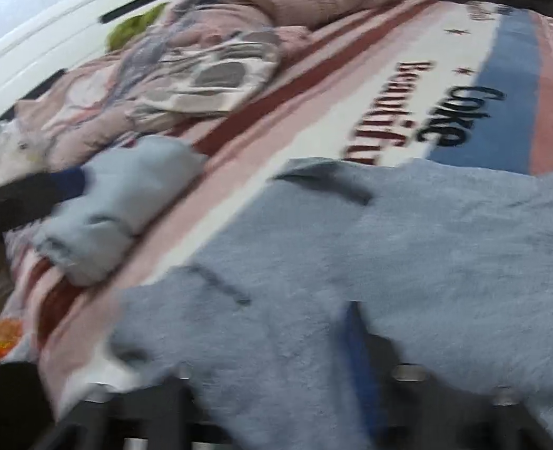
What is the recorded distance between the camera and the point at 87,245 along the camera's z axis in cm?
22.8

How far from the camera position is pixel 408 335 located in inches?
3.94

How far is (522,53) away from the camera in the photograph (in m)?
0.315

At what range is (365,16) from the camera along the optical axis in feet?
2.529

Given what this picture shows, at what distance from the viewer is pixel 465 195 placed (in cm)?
14.1

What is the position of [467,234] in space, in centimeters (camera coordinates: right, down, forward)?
(8.3, 0.4, 12.4)

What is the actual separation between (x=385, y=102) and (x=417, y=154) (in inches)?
4.69

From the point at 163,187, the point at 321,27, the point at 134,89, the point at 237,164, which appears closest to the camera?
the point at 163,187

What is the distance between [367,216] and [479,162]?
11.4 centimetres

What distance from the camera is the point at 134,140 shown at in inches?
23.02

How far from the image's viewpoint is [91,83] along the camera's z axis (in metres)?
0.883

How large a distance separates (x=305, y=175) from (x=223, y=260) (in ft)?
0.254

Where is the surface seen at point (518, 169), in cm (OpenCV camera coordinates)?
(16.3, -3.8, 17.3)

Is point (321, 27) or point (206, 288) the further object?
point (321, 27)

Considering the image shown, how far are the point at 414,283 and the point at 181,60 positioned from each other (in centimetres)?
64.0

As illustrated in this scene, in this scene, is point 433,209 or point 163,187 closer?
point 433,209

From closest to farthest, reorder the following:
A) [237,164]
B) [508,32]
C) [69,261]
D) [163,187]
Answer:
[69,261], [163,187], [237,164], [508,32]

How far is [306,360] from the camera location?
115mm

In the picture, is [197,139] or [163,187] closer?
[163,187]

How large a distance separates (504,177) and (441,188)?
4.1 cm

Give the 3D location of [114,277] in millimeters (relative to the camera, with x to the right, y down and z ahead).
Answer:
(-141, 45, 255)

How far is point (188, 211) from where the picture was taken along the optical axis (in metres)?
0.282
